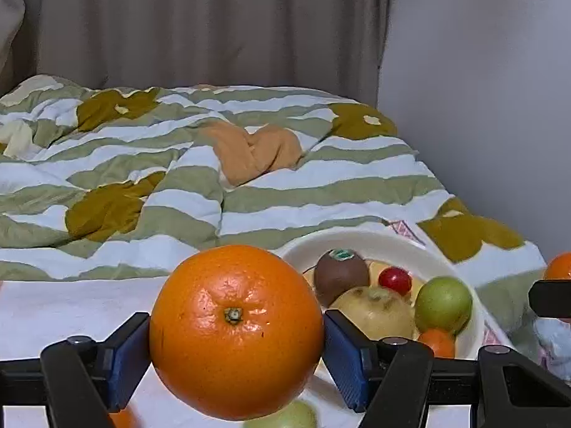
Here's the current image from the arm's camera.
Where is the large orange @ (236,320) relative to the bowl @ (385,247) in the image, left or right?

Left

Would carrying the large orange @ (236,320) to the bowl @ (385,247) move it farther from the camera or closer to the camera?

Farther

Does the large orange @ (236,320) measure over 2.5 centimetres across? (Y/N)

Y

